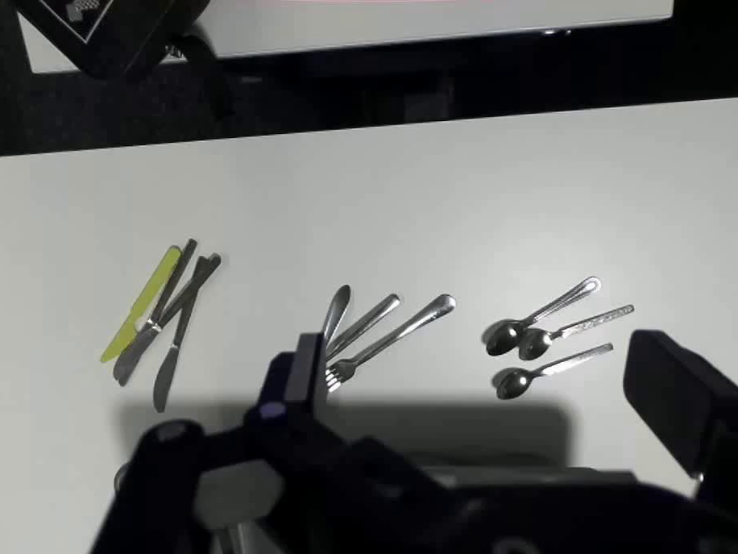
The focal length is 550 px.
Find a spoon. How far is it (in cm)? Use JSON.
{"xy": [504, 337], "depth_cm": 59.2}
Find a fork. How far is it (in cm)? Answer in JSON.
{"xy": [340, 372], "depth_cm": 63.6}
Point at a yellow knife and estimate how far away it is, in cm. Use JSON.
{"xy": [125, 335], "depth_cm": 65.0}
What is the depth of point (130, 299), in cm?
63.5
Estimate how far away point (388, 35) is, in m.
0.52
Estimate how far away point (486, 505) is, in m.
0.08
